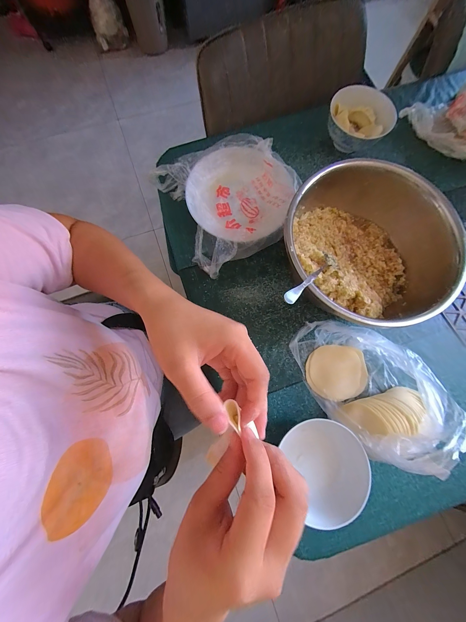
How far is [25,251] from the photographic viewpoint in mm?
210

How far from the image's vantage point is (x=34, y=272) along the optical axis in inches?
8.66

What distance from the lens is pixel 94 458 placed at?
0.689 ft

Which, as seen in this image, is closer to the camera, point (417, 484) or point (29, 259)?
point (29, 259)

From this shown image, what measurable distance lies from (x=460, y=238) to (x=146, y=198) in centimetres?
139.1

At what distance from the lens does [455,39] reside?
20.89 inches

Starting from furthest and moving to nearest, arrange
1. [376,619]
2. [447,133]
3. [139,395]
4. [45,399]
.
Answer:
[376,619] > [447,133] > [139,395] > [45,399]

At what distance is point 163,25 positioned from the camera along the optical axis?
1.764m

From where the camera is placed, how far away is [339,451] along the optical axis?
31.8 centimetres

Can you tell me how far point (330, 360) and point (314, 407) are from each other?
3.19 inches

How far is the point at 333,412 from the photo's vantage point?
356 mm

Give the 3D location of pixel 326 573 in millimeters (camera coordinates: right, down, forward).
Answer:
(406, 1142, 989)

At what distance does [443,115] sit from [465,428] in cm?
64.5

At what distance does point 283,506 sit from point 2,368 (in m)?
0.208

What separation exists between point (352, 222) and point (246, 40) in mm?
451

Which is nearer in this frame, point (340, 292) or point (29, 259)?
point (29, 259)

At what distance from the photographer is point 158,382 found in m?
0.451

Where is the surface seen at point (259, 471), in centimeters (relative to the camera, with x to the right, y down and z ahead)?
(1.6, 10.0, 14.2)

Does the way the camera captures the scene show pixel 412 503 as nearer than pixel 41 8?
Yes

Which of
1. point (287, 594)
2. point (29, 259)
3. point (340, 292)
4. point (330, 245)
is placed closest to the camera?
point (29, 259)

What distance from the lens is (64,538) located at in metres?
0.176

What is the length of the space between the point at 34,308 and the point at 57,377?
0.214 ft

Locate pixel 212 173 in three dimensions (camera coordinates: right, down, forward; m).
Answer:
(-0.040, -0.268, 0.443)
